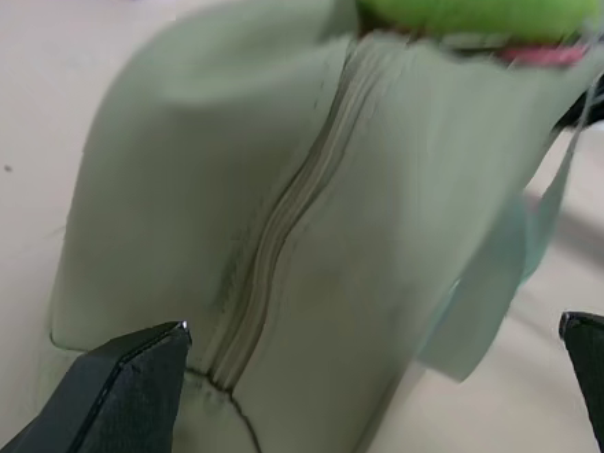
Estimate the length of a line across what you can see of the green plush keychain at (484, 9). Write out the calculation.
Actual span ≈ 6.1 cm
Edges: (369, 9), (599, 9)
Apparent span = 599 − 369 = 230 px
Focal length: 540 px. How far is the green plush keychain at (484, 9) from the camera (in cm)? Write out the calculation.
Distance = focal length × actual span ÷ apparent span = 540 × 6.1 ÷ 230 = 14.3 cm
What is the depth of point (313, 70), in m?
0.097
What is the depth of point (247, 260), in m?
0.109
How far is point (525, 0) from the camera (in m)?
0.130
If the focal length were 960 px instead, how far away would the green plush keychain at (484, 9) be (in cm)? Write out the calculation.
Distance = focal length × actual span ÷ apparent span = 960 × 6.1 ÷ 230 = 25.5 cm
